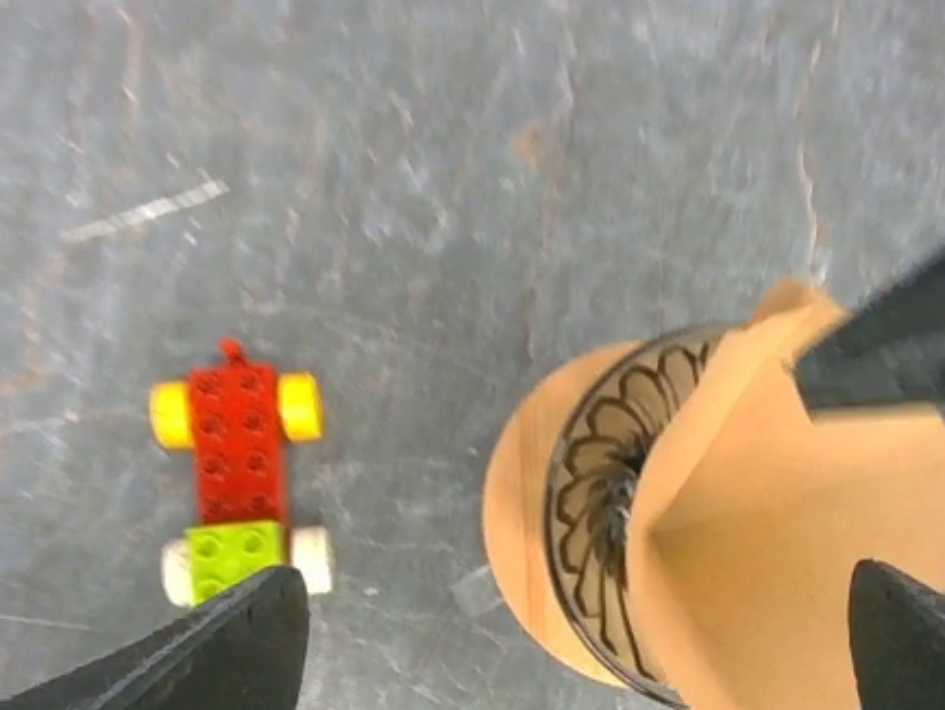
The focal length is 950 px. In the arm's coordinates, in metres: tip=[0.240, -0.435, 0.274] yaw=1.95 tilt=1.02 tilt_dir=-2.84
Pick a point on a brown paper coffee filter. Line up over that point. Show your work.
Brown paper coffee filter: pixel (784, 495)
Where the gripper would land: (511, 588)
Error right in the image ≈ 0.081 m
Error up in the image ≈ 0.027 m
Image right, in the arm's axes = (cos(yaw), sin(yaw)) = (cos(1.95), sin(1.95)) = (-0.370, 0.929)
Image up, in the arm's axes = (-sin(yaw), cos(yaw)) = (-0.929, -0.370)
Move = error right × image right + error up × image up = 0.081 × (-0.370, 0.929) + 0.027 × (-0.929, -0.370) = (-0.055, 0.065) m
Goal = tip + move = (0.240, -0.435) + (-0.055, 0.065) = (0.185, -0.370) m
Distance to move = √((-0.055)² + 0.065²) = 0.085 m
Lined up to begin with (within 0.02 m)? 0.085 ≥ 0.02, so no
